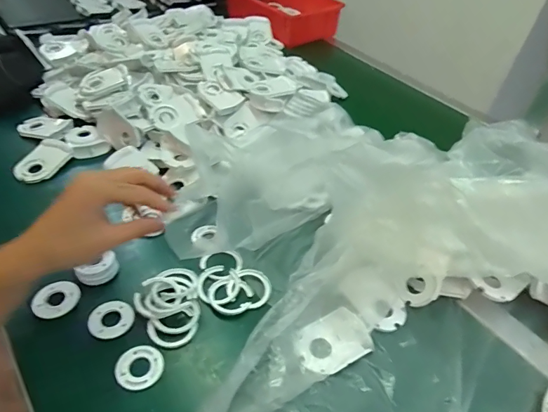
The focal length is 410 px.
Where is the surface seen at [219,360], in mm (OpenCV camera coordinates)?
(-56, 159, 419)

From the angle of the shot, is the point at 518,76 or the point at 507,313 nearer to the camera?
the point at 507,313

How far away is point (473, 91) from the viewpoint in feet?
6.577

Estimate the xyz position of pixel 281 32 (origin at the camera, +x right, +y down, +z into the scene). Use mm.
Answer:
(21, -465, 1091)

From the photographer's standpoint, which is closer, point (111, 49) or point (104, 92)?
point (104, 92)

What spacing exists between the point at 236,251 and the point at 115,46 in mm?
606

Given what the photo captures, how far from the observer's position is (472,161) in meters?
0.539

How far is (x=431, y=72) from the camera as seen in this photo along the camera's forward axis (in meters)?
1.956

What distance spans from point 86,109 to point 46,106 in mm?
67

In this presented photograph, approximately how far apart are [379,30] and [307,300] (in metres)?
1.688

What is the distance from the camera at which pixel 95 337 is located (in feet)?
1.379

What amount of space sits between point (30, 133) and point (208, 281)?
1.362ft

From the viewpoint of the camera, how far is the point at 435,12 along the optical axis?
1.772 metres

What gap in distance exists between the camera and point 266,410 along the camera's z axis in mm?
366

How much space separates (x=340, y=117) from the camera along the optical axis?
2.236 ft

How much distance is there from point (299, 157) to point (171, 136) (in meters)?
0.210

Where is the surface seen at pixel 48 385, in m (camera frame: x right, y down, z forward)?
(-0.214, 0.170, 0.385)

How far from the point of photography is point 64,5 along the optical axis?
1.006 metres

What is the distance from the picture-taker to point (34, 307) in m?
0.431

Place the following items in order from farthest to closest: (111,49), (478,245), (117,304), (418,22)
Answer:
(418,22) → (111,49) → (478,245) → (117,304)

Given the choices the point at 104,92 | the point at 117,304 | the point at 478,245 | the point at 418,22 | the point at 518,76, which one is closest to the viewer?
the point at 117,304

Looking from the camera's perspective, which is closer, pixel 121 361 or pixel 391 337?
pixel 121 361

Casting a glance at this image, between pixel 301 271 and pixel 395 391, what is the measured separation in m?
0.153
